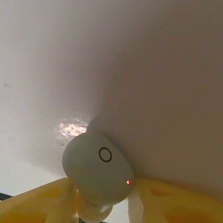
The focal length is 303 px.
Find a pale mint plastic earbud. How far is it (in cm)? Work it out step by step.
Pixel: (98, 166)
Endpoints: (85, 132), (111, 208)
Apparent size = sqrt((111 - 85)**2 + (208 - 132)**2) = 80 px
Real size ~ 2.3 cm
Depth = focal length * real size / apparent size = 303 * 2.3 / 80 = 8.7 cm
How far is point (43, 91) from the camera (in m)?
0.09
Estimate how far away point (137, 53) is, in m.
0.08
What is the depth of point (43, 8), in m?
0.08
